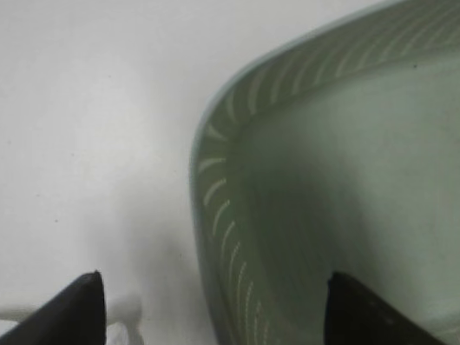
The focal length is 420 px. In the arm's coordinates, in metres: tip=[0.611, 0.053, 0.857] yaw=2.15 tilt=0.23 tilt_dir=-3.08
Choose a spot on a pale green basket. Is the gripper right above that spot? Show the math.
Pale green basket: pixel (338, 161)
Spot straight below the gripper: (194, 237)
Gap right in the image: about 0.062 m
Gap up in the image: about 0.036 m
Image right, in the arm's axes = (cos(yaw), sin(yaw)) = (cos(2.15), sin(2.15)) = (-0.547, 0.837)
Image up, in the arm's axes = (-sin(yaw), cos(yaw)) = (-0.837, -0.547)
Move = gap right * image right + gap up * image up = 0.062 * (-0.547, 0.837) + 0.036 * (-0.837, -0.547) = (-0.064, 0.032) m
Goal = tip + move = (0.611, 0.053) + (-0.064, 0.032) = (0.547, 0.085) m
Distance to move = sqrt((-0.064)^2 + 0.032^2) = 0.072 m
Lined up (within 0.02 m)? 0.072 >= 0.02, so no
